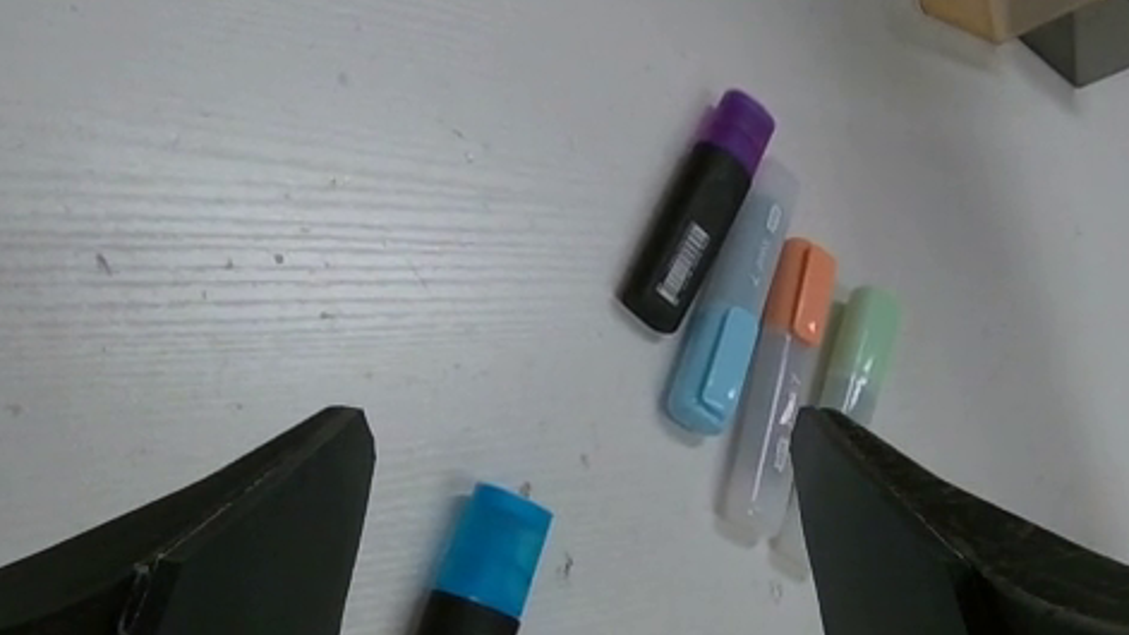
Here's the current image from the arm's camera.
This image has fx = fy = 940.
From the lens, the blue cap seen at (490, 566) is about 255 mm away.
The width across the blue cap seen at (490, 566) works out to 25 mm.
